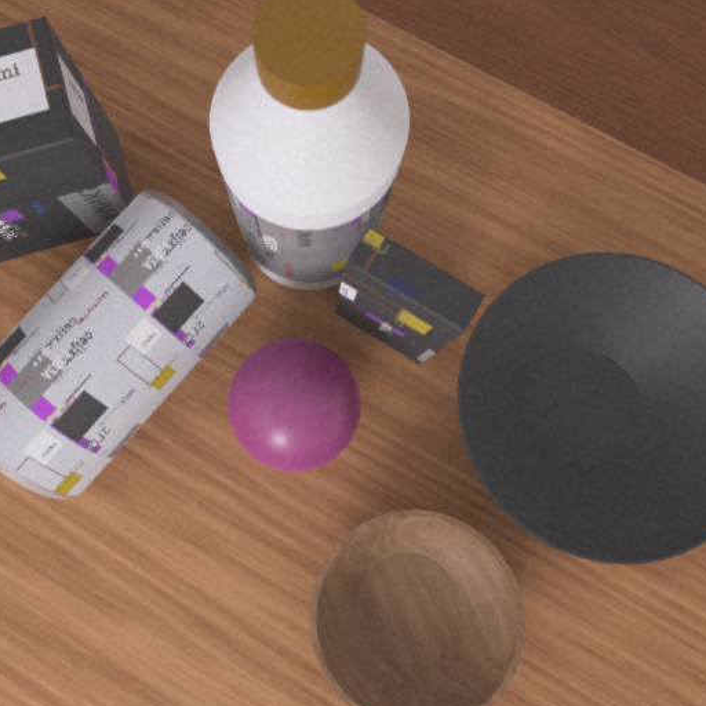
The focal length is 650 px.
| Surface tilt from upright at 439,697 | 41° |
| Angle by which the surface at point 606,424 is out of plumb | 90° |
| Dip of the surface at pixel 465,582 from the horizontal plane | 44° |
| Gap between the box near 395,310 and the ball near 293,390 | 2.0 centimeters |
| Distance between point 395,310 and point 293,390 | 4.9 centimeters |
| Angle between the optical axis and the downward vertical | 9° |
